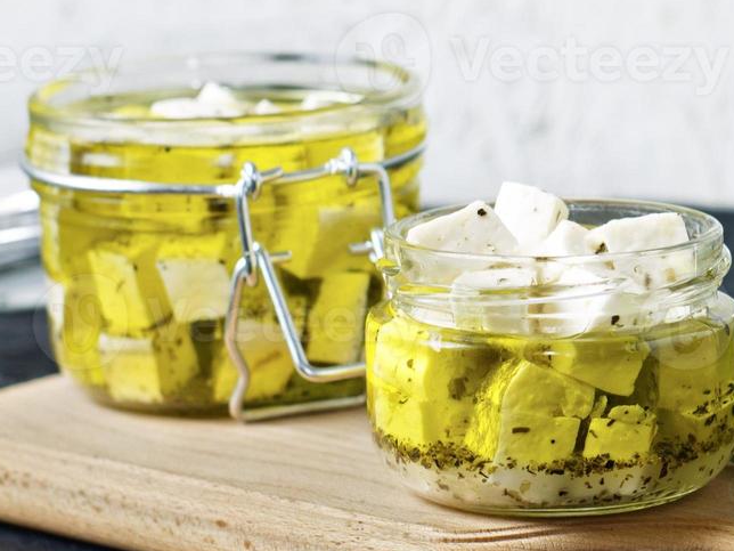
Query: What is the true length of the feta cheese cube near (465, 233), not its size in pixels (cm)? Leave out the unit.
Result: 2.0
Query: Quick one: is the large glass jar with clamp lid near (219, 226) under 20 centimeters wide?
Result: Yes
Query: Give the true size of the metal wire clasp near (275, 286) along its longest axis. [cm] Leave out the unit.
Result: 6.2
Query: How wide does the hand have to open to take the metal wire clasp near (275, 286) (cm)? Leave out the unit.
Result: 3.2
